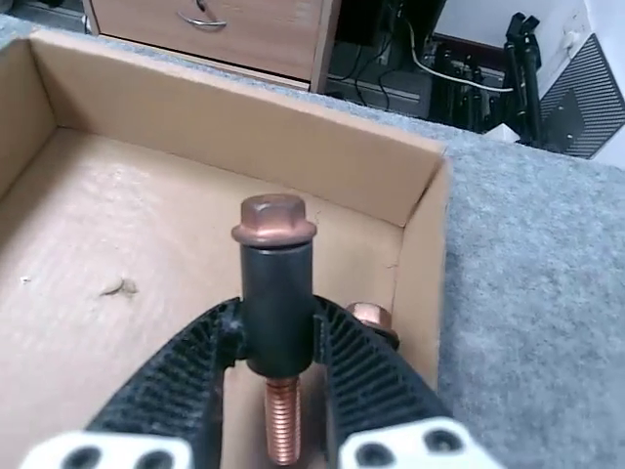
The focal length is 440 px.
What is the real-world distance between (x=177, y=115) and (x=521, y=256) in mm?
140

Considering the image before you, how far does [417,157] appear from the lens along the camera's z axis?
151 mm

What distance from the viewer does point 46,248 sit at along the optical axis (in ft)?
0.520

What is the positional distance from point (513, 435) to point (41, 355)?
0.494ft

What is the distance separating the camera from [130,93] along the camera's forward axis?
0.534 feet

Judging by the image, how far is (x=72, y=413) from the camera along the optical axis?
133mm

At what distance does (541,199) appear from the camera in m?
0.182

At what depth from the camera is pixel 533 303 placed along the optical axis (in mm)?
161

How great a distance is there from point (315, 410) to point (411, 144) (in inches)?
3.57

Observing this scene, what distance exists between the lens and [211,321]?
11.2cm

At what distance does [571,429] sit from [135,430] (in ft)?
0.436

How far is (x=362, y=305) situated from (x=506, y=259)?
6.2 cm

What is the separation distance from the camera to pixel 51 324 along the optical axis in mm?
147

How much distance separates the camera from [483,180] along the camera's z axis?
18.5 centimetres

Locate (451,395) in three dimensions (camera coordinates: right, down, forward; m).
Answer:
(0.047, 0.055, 0.145)

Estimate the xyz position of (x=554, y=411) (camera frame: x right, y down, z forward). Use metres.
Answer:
(0.080, 0.060, 0.144)

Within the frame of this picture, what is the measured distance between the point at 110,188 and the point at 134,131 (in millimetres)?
24

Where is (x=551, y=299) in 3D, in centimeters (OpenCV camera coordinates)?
(8.9, 2.6, 16.2)
